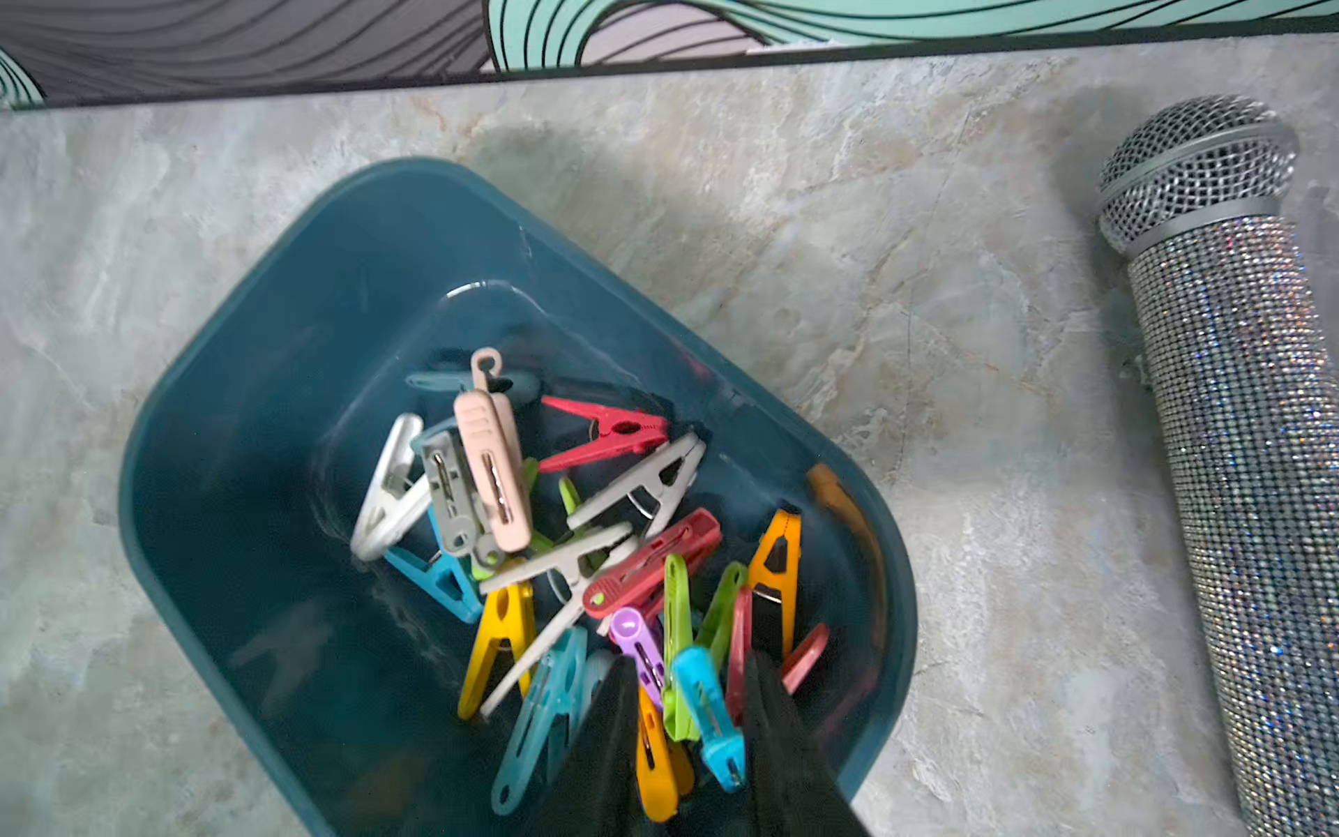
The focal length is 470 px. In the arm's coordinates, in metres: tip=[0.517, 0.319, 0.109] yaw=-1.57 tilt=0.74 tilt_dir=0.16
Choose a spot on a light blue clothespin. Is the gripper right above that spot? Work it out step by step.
Light blue clothespin: pixel (707, 707)
Going straight down, the gripper lands at: (707, 627)
Error right in the image ≈ 0.001 m
Error up in the image ≈ -0.018 m
Image right, in the arm's axes = (cos(yaw), sin(yaw)) = (cos(-1.57), sin(-1.57)) = (0.001, -1.000)
Image up, in the arm's axes = (-sin(yaw), cos(yaw)) = (1.000, 0.001)
Move = error right × image right + error up × image up = 0.001 × (0.001, -1.000) + (-0.018) × (1.000, 0.001) = (-0.018, -0.001) m
Goal = tip + move = (0.517, 0.319) + (-0.018, -0.001) = (0.499, 0.318) m
Length of the move = √((-0.018)² + (-0.001)²) = 0.018 m
Lined up (within 0.02 m)? 0.018 < 0.02, so yes
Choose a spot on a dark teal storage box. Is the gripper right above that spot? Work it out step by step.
Dark teal storage box: pixel (289, 435)
Going straight down, the gripper lands at: (707, 627)
Error right in the image ≈ -0.186 m
Error up in the image ≈ 0.068 m
Image right, in the arm's axes = (cos(yaw), sin(yaw)) = (cos(-1.57), sin(-1.57)) = (0.001, -1.000)
Image up, in the arm's axes = (-sin(yaw), cos(yaw)) = (1.000, 0.001)
Move = error right × image right + error up × image up = -0.186 × (0.001, -1.000) + 0.068 × (1.000, 0.001) = (0.068, 0.186) m
Goal = tip + move = (0.517, 0.319) + (0.068, 0.186) = (0.585, 0.505) m
Length of the move = √(0.068² + 0.186²) = 0.198 m
Lined up (within 0.02 m)? 0.198 ≥ 0.02, so no
